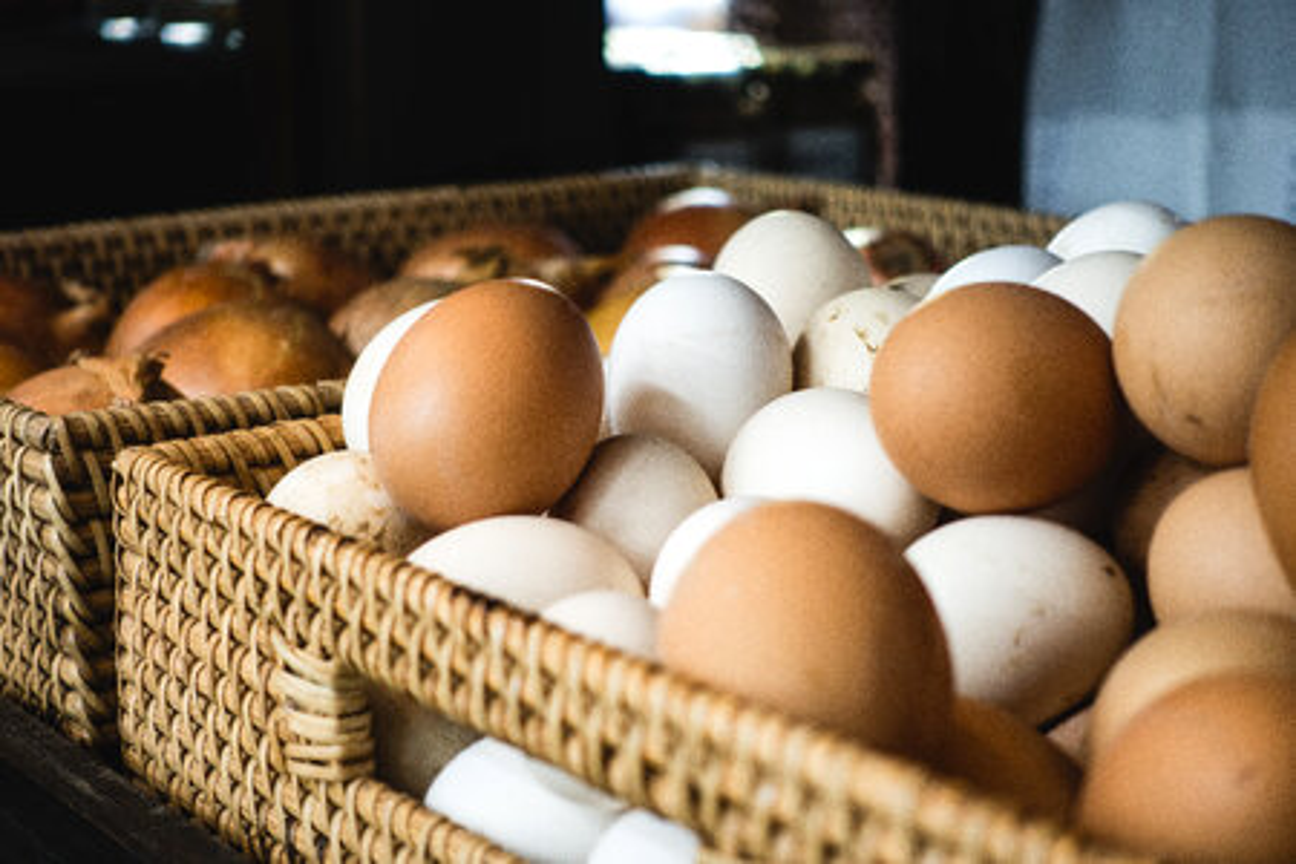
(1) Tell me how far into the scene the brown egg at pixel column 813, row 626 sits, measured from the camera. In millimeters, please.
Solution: 362 mm
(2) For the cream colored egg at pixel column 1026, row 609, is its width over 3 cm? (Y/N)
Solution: Y
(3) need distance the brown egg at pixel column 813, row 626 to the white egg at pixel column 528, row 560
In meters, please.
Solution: 0.098 m
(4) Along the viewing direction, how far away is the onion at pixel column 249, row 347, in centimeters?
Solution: 60.7 cm
